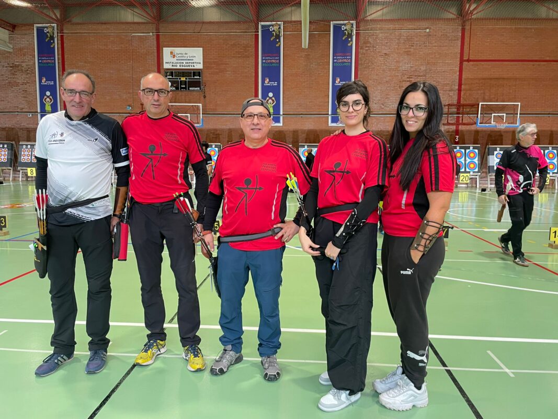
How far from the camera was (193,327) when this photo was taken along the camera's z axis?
2.44 metres

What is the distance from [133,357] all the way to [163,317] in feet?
1.08

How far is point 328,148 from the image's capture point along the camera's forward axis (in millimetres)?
2014

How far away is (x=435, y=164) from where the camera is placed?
1743mm

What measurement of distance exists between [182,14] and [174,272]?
48.8 ft

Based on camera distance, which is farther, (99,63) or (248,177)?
(99,63)

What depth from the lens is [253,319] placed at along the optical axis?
3.19 metres

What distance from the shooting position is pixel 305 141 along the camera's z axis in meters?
15.3

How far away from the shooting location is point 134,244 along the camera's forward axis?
237 cm

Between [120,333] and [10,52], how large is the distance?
16893 millimetres

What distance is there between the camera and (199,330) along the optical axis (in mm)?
2975

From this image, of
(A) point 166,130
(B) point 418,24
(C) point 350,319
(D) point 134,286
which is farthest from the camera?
(B) point 418,24

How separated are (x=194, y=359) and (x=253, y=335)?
2.01ft

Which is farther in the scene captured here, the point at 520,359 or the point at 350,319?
the point at 520,359

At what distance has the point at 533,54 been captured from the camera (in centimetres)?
1409

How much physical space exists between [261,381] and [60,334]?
1284mm

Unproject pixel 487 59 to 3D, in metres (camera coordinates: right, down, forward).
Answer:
(7.67, -5.49, 14.22)

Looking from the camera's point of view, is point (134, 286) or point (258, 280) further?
point (134, 286)

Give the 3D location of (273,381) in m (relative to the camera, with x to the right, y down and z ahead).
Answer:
(-0.03, 1.01, 2.27)

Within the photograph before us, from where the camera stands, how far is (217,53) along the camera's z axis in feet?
48.4

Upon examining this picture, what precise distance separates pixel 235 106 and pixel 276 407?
555 inches

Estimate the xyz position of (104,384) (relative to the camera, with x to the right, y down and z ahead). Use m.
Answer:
(-1.00, 1.00, 2.23)

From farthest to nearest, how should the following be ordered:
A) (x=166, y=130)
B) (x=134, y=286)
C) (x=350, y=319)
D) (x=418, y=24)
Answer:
(x=418, y=24) > (x=134, y=286) > (x=166, y=130) > (x=350, y=319)
